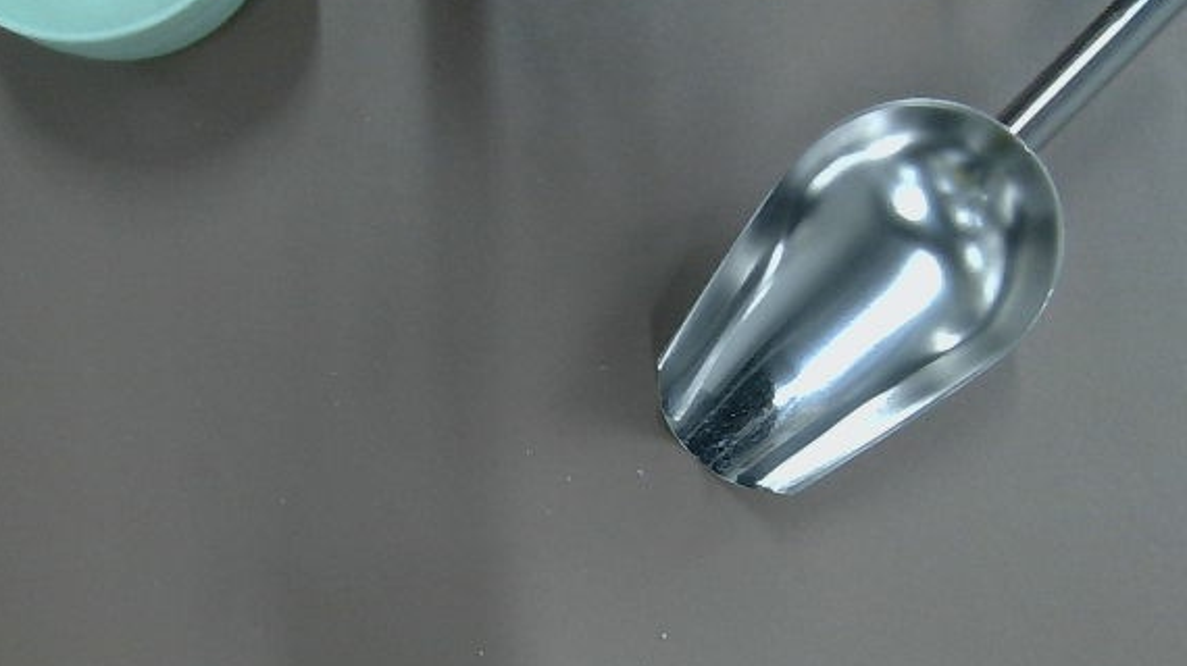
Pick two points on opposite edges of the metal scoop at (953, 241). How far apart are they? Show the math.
Actual size ≈ 9.3 cm
Endpoints: (867, 111), (1018, 338)
Apparent size = sqrt((1018 - 867)^2 + (338 - 111)^2) = 273 px
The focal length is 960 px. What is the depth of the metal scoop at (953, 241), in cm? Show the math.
Depth = focal length * actual size / apparent size = 960 * 9.3 / 273 = 32.7 cm
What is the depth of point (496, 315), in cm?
37.5
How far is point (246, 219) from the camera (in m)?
0.384
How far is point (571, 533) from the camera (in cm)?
37.0
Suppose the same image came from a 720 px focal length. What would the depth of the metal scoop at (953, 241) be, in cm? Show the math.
Depth = focal length * actual size / apparent size = 720 * 9.3 / 273 = 24.5 cm
